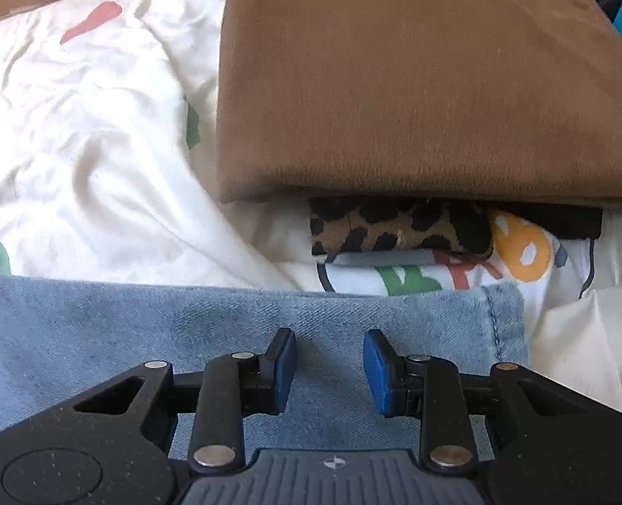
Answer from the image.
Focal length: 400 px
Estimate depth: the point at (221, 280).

Roughly 0.184 meters

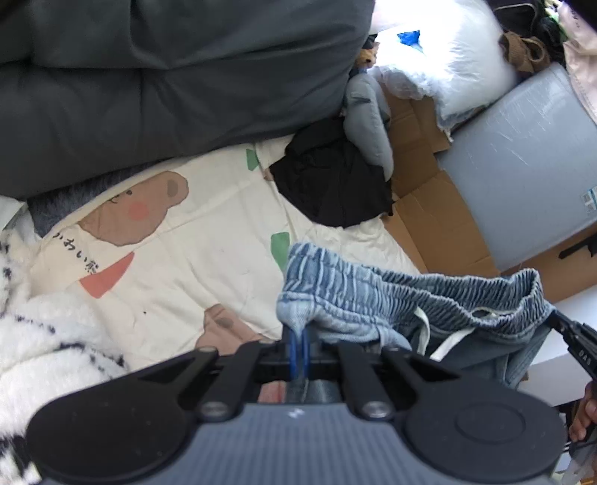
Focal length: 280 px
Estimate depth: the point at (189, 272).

Roughly 0.408 meters

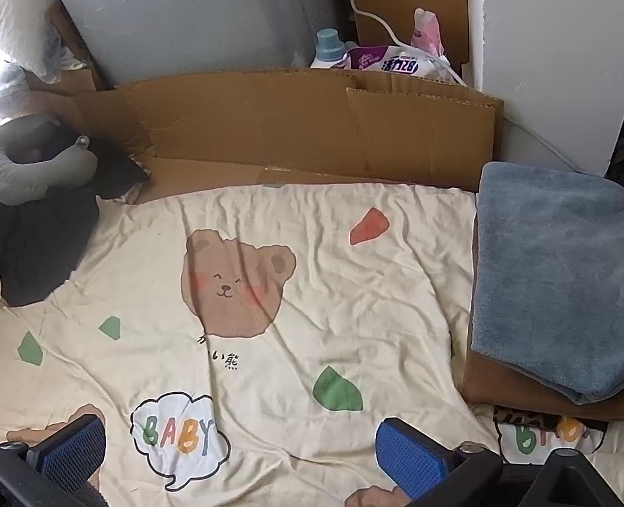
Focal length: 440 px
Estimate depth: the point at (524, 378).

Roughly 0.487 meters

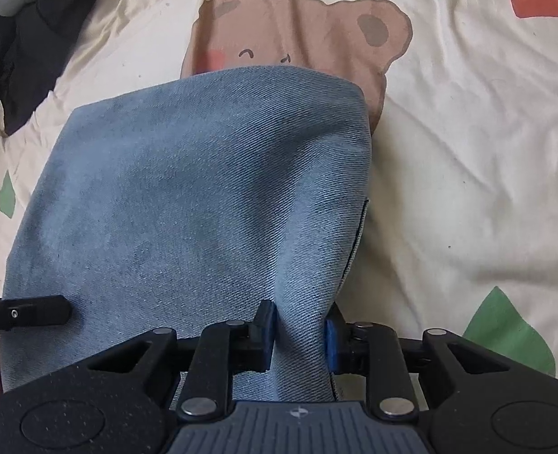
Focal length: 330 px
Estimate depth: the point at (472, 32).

Roughly 0.186 meters

